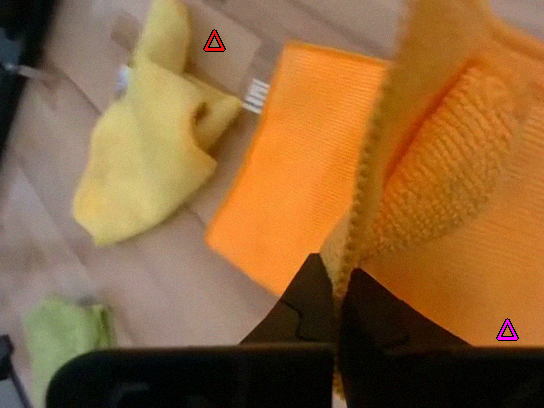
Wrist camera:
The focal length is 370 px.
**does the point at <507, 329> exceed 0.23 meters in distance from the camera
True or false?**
false

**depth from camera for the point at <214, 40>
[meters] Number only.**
0.284

